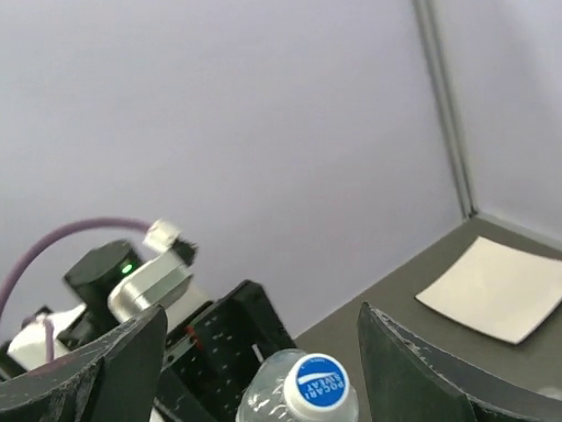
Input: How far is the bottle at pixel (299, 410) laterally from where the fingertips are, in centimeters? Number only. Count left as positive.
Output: -1.7
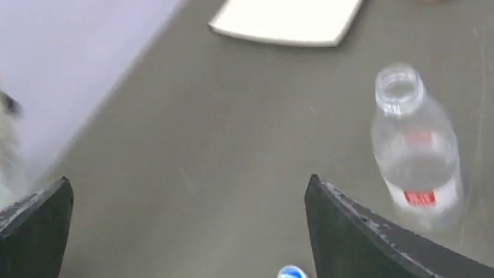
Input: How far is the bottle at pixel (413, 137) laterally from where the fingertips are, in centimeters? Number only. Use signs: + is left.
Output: -16.1
